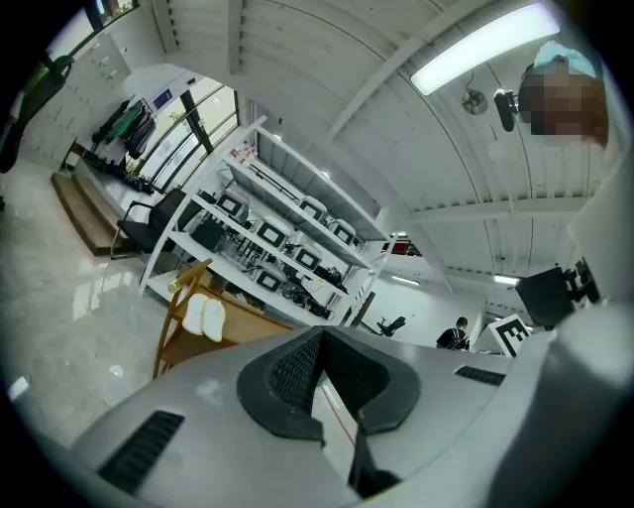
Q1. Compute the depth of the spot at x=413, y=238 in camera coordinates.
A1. 2.74 m

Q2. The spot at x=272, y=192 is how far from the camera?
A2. 1.20 m

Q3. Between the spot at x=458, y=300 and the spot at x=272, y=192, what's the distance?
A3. 5.42 m

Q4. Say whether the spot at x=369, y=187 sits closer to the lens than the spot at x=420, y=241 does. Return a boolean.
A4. true

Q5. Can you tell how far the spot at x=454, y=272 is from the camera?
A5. 3.03 m

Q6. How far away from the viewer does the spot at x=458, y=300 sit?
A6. 3.50 m

